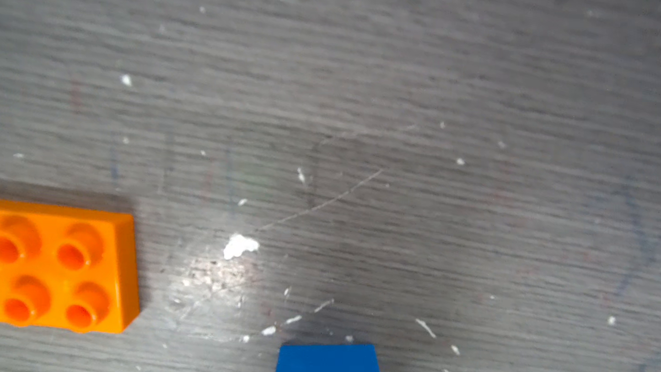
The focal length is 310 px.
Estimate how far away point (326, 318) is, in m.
0.097
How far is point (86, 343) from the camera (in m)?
0.099
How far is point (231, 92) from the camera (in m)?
0.078
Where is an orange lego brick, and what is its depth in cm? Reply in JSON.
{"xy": [18, 263], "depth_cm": 8.0}
